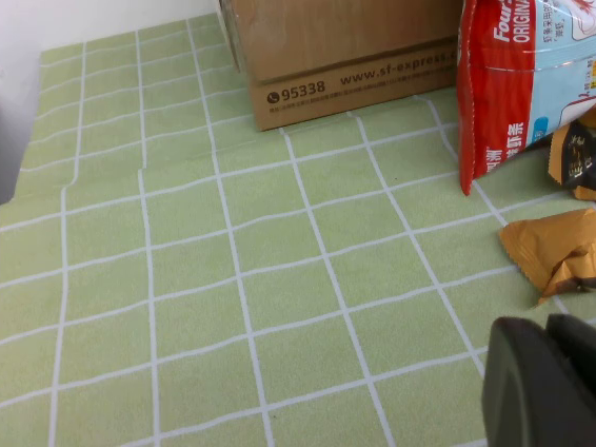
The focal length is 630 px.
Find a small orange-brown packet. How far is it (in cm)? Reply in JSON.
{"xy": [569, 251], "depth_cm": 29.2}
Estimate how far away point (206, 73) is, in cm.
52.8
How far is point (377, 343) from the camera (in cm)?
30.0
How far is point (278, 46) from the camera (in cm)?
40.3
